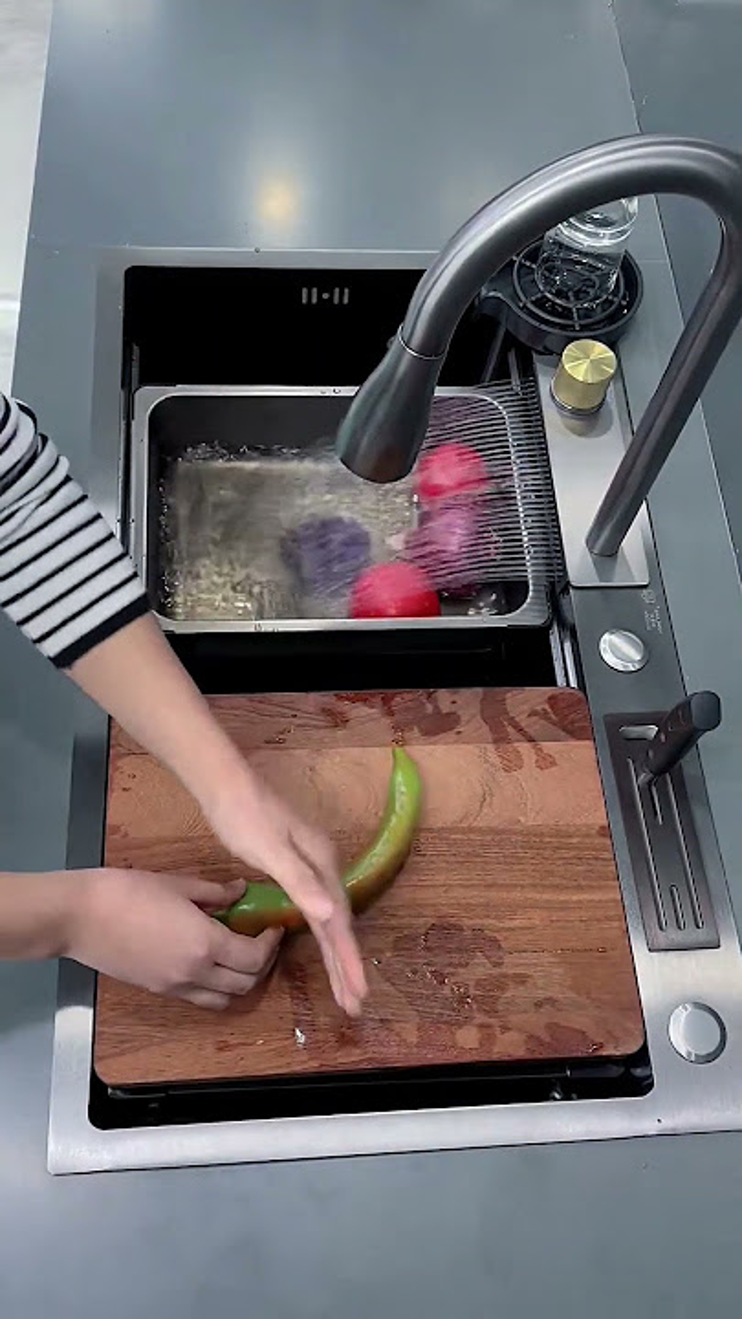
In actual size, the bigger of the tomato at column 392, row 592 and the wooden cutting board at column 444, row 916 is the wooden cutting board.
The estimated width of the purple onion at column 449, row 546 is 0.07 m.
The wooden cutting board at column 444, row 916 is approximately 0.25 m in width.
